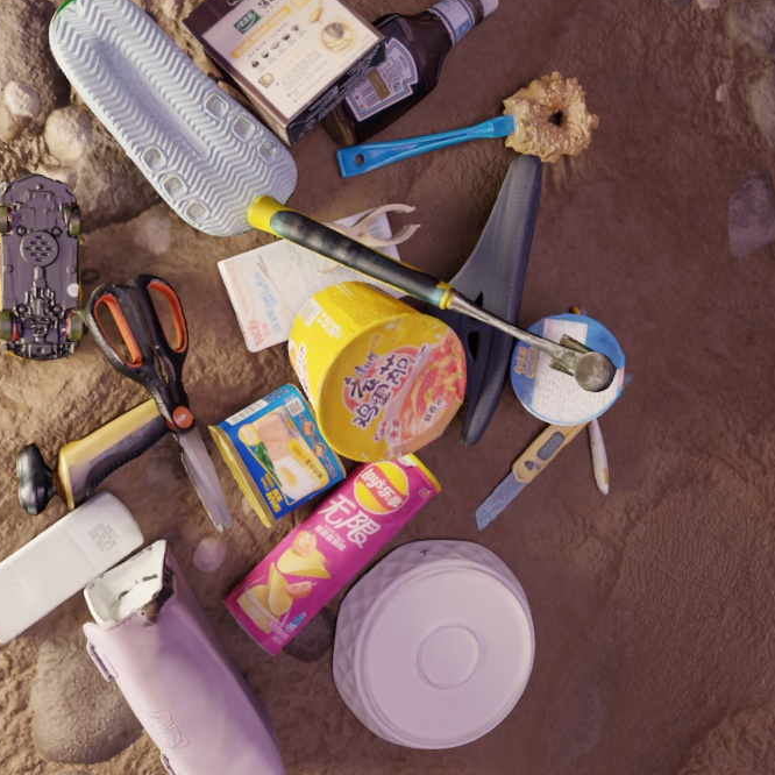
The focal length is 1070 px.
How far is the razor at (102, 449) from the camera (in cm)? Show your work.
Opposite edges: (17, 489), (168, 432)
Physical span across the line of sight ≈ 13.7 cm
Span in pixels = √((168 − 17)² + (489 − 432)²) = 161 px
Depth = focal length × physical span ÷ span in pixels = 1070 × 13.7 ÷ 161 = 91.0 cm
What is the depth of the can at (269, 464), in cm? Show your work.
Opposite edges: (246, 406), (304, 504)
Physical span across the line of sight ≈ 10.0 cm
Span in pixels = √((304 − 246)² + (504 − 406)²) = 114 px
Depth = focal length × physical span ÷ span in pixels = 1070 × 10.0 ÷ 114 = 93.9 cm
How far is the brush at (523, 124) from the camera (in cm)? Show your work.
Opposite edges: (340, 176), (582, 89)
Physical span across the line of sight ≈ 23.6 cm
Span in pixels = √((582 − 340)² + (176 − 89)²) = 257 px
Depth = focal length × physical span ÷ span in pixels = 1070 × 23.6 ÷ 257 = 98.3 cm
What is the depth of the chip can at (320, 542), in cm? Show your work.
Opposite edges: (417, 458), (244, 630)
Physical span across the line of sight ≈ 21.9 cm
Span in pixels = √((417 − 244)² + (630 − 458)²) = 244 px
Depth = focal length × physical span ÷ span in pixels = 1070 × 21.9 ÷ 244 = 96.0 cm
